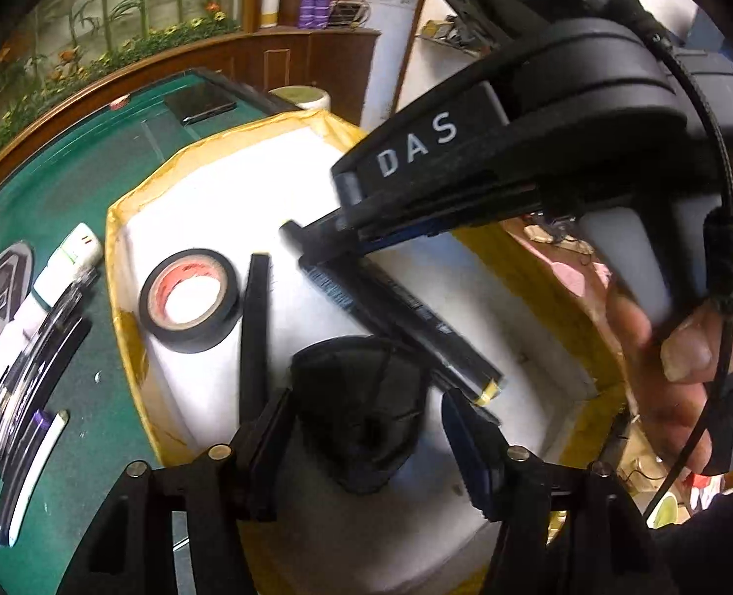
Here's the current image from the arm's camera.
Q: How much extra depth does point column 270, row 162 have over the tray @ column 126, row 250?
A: By about 2.2 inches.
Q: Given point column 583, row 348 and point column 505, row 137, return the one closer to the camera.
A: The nearer one is point column 505, row 137.
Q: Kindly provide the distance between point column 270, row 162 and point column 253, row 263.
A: Estimated: 4.0 inches.
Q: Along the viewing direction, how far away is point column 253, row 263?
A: About 6.3 inches from the camera.
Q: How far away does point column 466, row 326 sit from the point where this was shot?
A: I'd estimate 6.6 inches.
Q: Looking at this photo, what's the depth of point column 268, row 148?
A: Roughly 8.1 inches.
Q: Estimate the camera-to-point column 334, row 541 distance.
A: Around 3.9 inches.
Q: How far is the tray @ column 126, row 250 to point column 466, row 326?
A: ~8.9 inches
